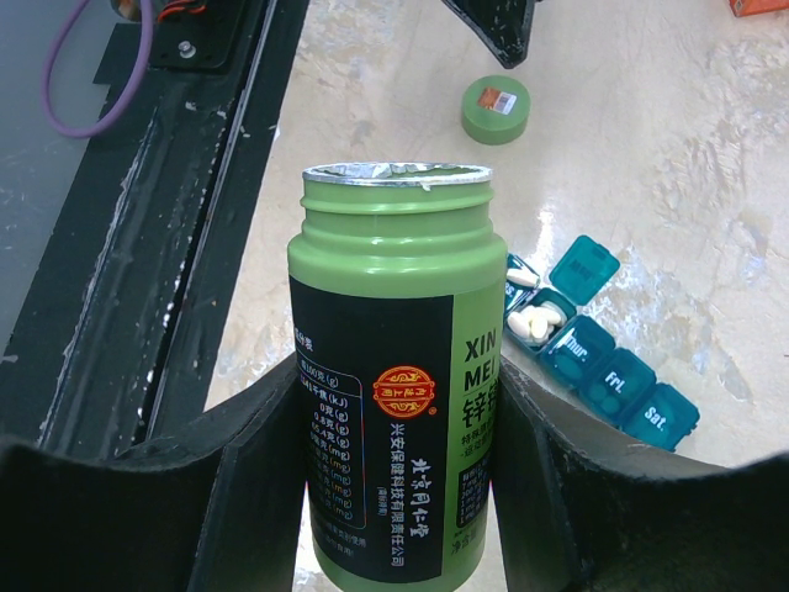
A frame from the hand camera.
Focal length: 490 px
The physical width of the round green cap seen at <497, 104> comes out to 0.05 meters.
Measured from the camera, the closer of the round green cap seen at <497, 104> and the green bottle seen at <398, 258> is the green bottle.
